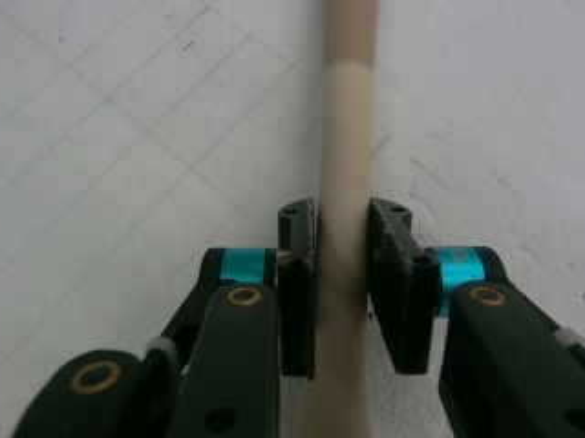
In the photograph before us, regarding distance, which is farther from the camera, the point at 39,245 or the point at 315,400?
the point at 39,245

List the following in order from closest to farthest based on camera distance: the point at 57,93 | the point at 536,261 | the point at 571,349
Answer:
the point at 571,349 < the point at 536,261 < the point at 57,93

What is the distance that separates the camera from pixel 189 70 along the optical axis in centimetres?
13.0

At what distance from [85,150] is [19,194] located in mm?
23

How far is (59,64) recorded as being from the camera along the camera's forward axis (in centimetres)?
13.2

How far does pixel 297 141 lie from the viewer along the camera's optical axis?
0.12m

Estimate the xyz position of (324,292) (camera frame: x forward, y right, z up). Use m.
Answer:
(0.090, 0.007, -0.017)

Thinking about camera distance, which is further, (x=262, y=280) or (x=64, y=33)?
(x=64, y=33)

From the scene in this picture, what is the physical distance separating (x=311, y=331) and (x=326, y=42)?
9.6 cm

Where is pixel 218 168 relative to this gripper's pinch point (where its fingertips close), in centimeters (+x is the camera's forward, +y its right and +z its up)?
(0.8, -3.3, 2.3)

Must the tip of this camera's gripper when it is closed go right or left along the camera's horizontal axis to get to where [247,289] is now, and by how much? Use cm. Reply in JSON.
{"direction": "left", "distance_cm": 1.9}

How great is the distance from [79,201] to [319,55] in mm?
88

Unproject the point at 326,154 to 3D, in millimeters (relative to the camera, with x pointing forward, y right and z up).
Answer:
(106, 9, 17)

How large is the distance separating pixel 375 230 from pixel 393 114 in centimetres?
5.1

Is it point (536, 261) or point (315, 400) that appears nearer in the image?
point (315, 400)

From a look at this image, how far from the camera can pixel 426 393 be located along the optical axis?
0.10 m

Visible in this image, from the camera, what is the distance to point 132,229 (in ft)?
0.38

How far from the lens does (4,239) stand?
0.383 feet

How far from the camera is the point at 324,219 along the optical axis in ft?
0.32

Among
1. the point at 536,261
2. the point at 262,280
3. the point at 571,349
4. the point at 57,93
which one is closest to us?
the point at 571,349

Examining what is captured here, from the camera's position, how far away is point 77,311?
0.11 m

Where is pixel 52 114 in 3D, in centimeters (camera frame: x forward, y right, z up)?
(12.7, -7.6, 3.3)

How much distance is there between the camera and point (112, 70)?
131mm

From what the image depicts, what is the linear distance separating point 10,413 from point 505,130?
0.16m

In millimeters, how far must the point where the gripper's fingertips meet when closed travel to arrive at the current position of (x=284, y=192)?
21

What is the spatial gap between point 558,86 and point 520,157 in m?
0.03

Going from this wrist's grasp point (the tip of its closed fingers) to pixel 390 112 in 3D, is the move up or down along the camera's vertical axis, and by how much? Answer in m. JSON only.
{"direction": "up", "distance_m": 0.042}
